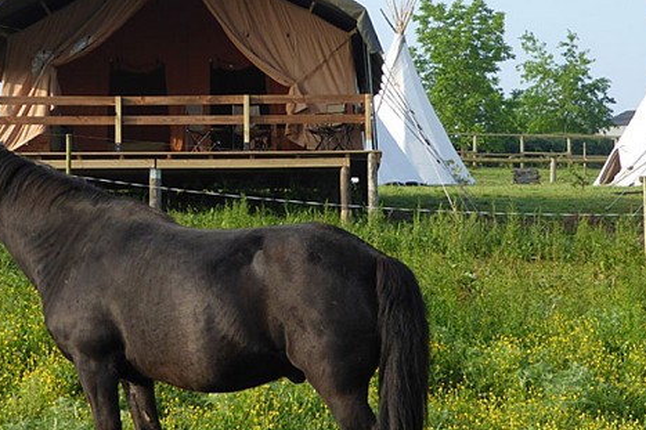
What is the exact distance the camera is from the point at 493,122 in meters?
50.6

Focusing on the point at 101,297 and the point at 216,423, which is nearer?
the point at 101,297

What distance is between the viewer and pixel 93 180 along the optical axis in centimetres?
1715

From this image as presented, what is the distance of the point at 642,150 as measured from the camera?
32058 millimetres

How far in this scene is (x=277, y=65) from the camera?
1824 cm

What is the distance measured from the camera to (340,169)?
679 inches

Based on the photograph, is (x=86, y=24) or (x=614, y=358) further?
(x=86, y=24)

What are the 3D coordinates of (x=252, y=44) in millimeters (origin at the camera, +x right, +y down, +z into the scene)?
(-1174, -2839, 18193)

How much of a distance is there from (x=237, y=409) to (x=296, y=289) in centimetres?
301

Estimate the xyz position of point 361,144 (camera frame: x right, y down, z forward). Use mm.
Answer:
(679, -1235, 18997)

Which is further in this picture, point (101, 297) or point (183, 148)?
point (183, 148)

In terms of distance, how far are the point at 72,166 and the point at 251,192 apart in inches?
119

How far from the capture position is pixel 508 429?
784 cm

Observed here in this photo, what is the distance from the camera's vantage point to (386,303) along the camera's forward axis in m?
5.16

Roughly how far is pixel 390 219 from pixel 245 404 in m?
10.0

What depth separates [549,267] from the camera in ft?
42.0

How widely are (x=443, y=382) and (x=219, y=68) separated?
478 inches

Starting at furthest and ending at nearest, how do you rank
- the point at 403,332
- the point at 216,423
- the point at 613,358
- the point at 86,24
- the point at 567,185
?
the point at 567,185 → the point at 86,24 → the point at 613,358 → the point at 216,423 → the point at 403,332

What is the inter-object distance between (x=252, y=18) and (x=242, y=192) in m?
2.96

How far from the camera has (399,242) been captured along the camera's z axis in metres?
13.3

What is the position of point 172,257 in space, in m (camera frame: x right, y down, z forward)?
(-0.78, 0.22, 5.68)

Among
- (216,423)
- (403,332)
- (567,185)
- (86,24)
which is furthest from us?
(567,185)

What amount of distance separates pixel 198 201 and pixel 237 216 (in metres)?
3.63
